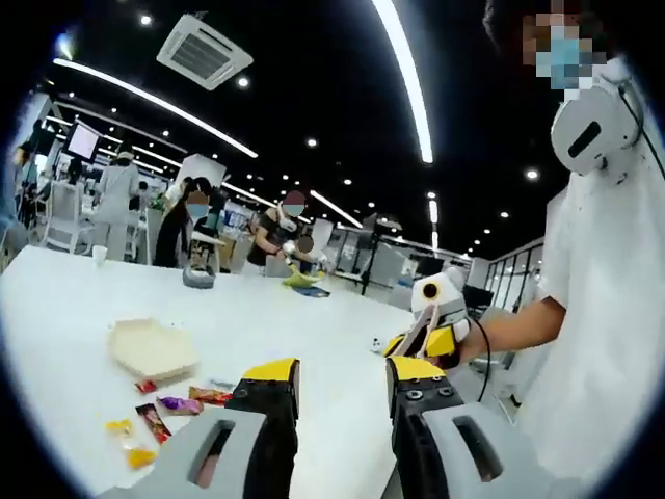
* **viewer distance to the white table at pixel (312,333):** 774 mm
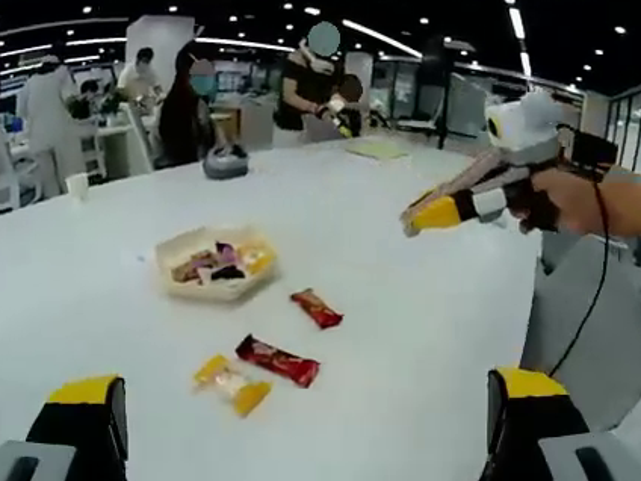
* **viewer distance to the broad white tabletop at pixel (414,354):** 378 mm
